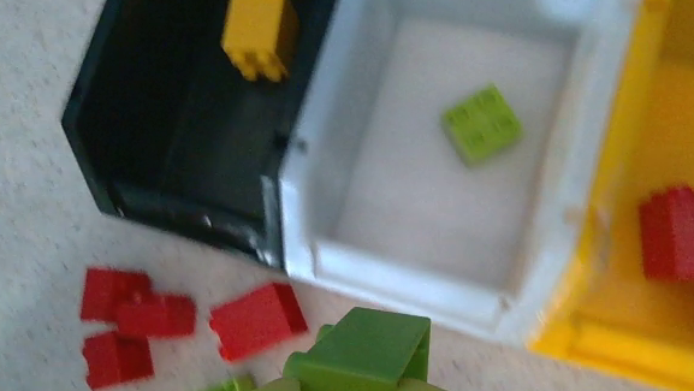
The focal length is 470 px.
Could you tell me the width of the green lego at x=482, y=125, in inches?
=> Approximately 1.3 in.
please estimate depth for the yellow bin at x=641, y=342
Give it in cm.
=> It's roughly 19.5 cm from the lens.
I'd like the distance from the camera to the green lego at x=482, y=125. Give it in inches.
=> About 9.6 in.
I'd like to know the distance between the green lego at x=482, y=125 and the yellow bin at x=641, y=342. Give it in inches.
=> 4.9 in or so.
